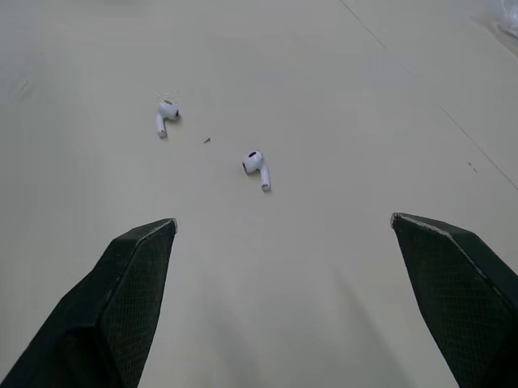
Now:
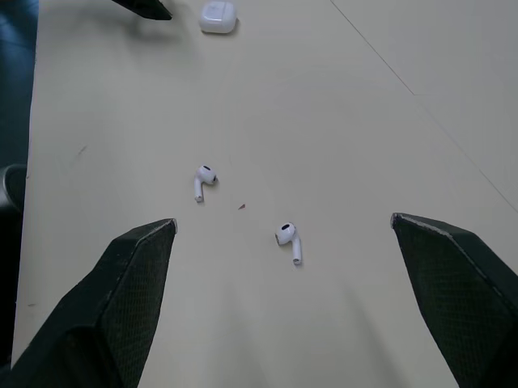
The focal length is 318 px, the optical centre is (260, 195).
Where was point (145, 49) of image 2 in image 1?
out of view
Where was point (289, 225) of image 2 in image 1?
[256, 152]
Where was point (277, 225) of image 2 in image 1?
[243, 152]
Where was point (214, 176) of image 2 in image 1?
[177, 111]
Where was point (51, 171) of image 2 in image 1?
out of view
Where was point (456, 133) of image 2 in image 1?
[414, 69]
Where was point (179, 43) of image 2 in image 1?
out of view
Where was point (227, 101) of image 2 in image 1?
[185, 40]
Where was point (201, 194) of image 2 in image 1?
[163, 129]
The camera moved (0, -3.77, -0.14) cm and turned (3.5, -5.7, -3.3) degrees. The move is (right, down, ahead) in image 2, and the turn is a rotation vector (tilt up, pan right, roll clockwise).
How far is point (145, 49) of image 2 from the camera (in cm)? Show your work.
Match in image 1: out of view, so can't triangulate
Depth ~ 34.2 cm
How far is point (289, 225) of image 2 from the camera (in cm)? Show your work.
Match in image 1: (256, 152)
Lens distortion: small
With the camera's turn undone = (256, 152) rotated by (-3.5, 5.7, 3.3) degrees = (290, 172)
Parallax in y = 172 - 225 = -53 px
Pixels from centre = 172 - 195 = -23 px
Depth = (focal length * move down - pixels from centre * move ahead) / parallax = (318 * (-3.77) - (-23) * (-0.14)) / (-53) = (-1198.86 - 3.22) / (-53) = -1202.08 / (-53) = 22.7 cm
